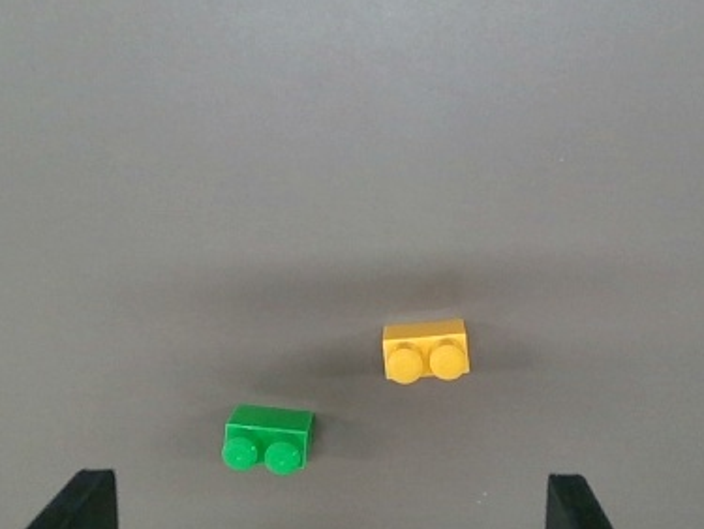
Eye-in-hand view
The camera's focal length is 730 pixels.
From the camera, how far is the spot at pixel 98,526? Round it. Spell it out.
Fifteen centimetres
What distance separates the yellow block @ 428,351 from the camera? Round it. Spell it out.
Fifty-four centimetres
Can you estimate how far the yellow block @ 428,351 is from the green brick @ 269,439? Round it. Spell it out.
Thirteen centimetres
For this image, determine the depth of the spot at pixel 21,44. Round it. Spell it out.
Fifty-four centimetres
